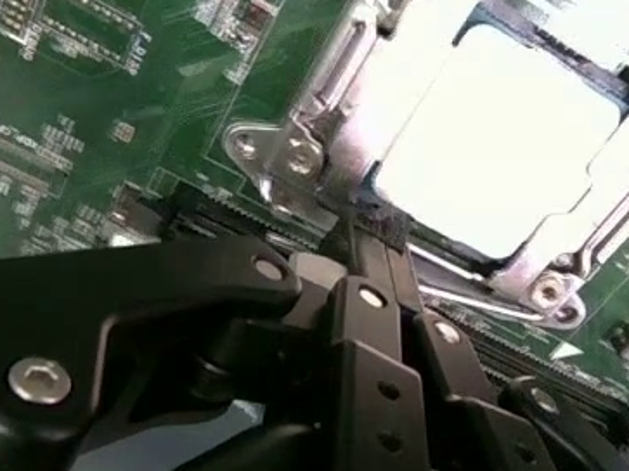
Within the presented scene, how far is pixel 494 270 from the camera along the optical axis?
168mm

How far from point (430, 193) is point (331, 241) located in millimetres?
25

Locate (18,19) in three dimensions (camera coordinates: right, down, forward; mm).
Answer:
(-63, -46, 149)

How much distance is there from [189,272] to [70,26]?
77mm

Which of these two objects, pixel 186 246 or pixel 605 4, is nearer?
pixel 186 246

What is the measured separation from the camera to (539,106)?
0.146 m

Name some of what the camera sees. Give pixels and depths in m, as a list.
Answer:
- green board (108, 23): 0.149 m
- cpu (505, 142): 0.150 m

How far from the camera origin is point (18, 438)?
6.5 cm

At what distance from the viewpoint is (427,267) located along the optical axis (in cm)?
17.0

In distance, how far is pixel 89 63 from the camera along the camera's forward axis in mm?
153

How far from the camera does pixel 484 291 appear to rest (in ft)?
0.574

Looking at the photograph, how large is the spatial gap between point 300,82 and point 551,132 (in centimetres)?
5.5

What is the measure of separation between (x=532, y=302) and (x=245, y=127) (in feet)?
0.272

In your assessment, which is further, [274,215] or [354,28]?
[274,215]

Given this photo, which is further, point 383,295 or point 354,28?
point 354,28

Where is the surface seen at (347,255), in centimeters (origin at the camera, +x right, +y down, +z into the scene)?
(0.7, 0.4, 13.7)

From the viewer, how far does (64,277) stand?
0.088m

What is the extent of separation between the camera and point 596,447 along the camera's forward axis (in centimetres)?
10.8
